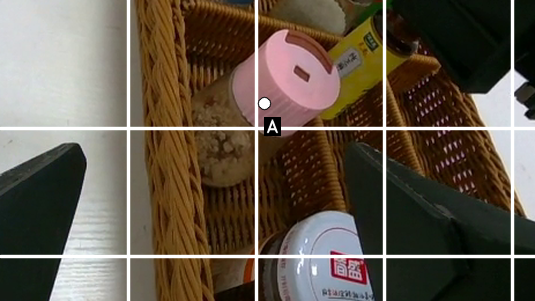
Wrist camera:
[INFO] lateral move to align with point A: right 23 millimeters
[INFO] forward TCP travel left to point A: 60 millimeters
